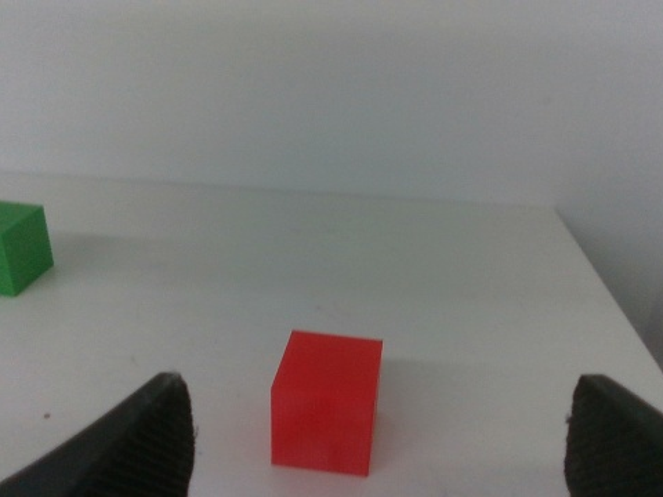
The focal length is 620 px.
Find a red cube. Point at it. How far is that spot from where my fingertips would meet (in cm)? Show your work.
Where the fingertips would meet: at (385, 413), depth ≈ 11.9 cm
Red cube: at (328, 401), depth ≈ 29.9 cm
Forward = object depth - fingertip depth = 29.9 - 11.9 = 18.0 cm
Right of the fingertips ≈ -1.8 cm
Down from the fingertips ≈ 4.2 cm
Total distance = √(forward² + right² + down²) = √(18.0² + (-1.8)² + 4.2²) = 18.6 cm
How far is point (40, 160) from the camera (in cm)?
65.6
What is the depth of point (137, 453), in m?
0.09
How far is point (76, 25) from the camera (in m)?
0.59
